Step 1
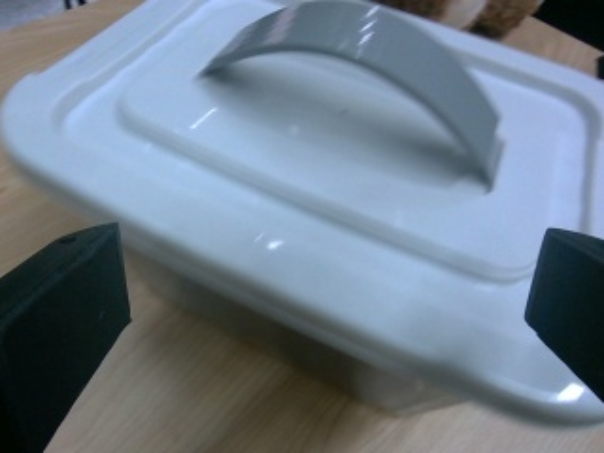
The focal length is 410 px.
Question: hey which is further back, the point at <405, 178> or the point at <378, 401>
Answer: The point at <378, 401>

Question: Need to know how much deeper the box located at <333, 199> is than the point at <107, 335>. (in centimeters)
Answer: Roughly 6.8 centimeters

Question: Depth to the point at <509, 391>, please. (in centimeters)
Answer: Roughly 11.5 centimeters

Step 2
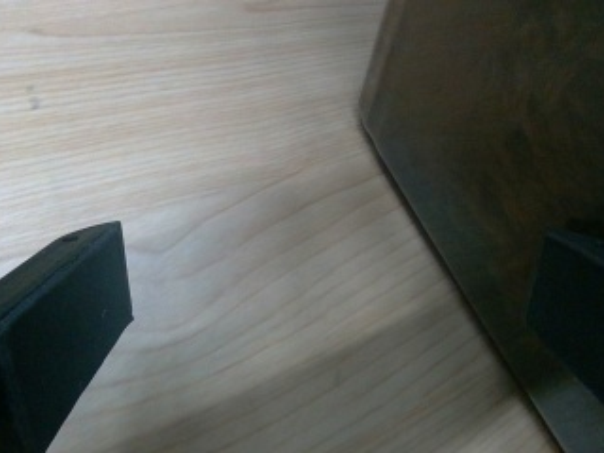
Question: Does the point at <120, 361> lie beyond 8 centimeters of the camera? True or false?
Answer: True

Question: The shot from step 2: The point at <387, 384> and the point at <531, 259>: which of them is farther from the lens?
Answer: The point at <387, 384>

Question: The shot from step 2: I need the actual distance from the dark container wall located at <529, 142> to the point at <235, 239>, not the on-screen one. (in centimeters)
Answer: Roughly 8.9 centimeters

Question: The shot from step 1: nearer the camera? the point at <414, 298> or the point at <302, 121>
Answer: The point at <414, 298>

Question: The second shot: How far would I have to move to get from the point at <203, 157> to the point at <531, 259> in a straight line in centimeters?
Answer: Roughly 10.9 centimeters

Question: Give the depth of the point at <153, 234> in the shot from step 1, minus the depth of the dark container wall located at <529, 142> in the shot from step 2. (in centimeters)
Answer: 4.9 centimeters

